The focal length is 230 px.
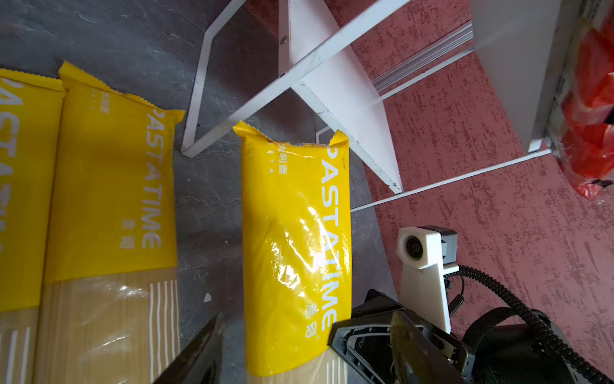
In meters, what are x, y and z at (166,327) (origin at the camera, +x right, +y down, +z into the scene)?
(-0.112, 0.101, 0.183)

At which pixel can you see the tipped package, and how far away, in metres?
(295, 239), 0.154 metres

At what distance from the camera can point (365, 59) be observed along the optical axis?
2.327 feet

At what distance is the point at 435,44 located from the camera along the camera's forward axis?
702 millimetres

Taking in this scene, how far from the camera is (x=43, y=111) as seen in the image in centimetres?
16.3

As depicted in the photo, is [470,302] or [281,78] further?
[470,302]

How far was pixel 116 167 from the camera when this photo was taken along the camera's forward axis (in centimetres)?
18.2

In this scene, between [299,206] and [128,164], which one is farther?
[128,164]

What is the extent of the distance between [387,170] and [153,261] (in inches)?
11.71

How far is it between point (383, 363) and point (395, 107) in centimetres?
76.9

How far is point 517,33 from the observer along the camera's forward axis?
21.8cm

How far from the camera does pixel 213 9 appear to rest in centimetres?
37.7

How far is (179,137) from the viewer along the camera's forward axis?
0.265 m

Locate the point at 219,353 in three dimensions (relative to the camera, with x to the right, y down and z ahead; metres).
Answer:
(-0.035, 0.060, 0.091)

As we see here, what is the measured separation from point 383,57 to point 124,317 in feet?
2.677

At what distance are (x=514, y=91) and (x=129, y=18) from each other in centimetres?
45.0

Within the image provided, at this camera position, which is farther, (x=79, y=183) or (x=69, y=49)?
(x=69, y=49)

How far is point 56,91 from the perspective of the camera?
17.5 cm
